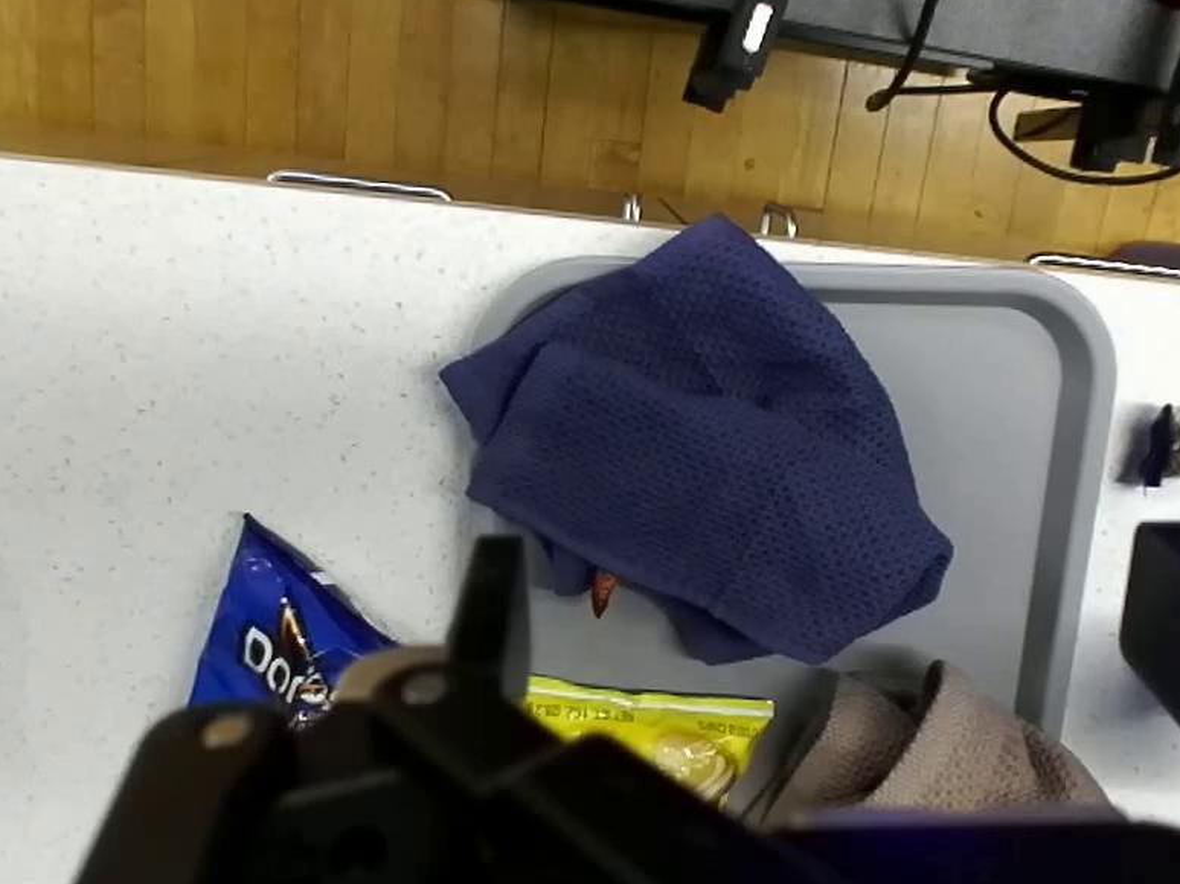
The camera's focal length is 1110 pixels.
Quick one: depth of the grey tray at pixel (984, 340), in centimeters? A rough figure will do. 53 cm or so.
Can you tell whether the navy cloth at pixel (673, 404) is broader than 40 cm? Answer yes or no. no
Measure how far the blue chip bag at pixel (293, 633) and the brown cloth at pixel (964, 759) are from each other. Use centimeters. A rough figure will do. Around 31 cm, point to point.
Find the depth of the blue chip bag at pixel (293, 633). Use centimeters. A rough figure will do. 51 cm, roughly.
